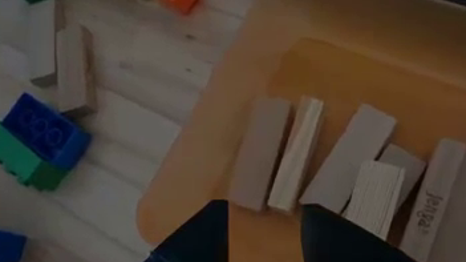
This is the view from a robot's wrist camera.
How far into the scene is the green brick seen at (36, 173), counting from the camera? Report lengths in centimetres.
30.3
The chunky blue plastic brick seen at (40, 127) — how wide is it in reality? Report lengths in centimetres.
3.3
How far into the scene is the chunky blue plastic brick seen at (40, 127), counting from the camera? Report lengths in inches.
12.6
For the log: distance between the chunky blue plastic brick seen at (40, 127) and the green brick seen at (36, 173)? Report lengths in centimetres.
3.8
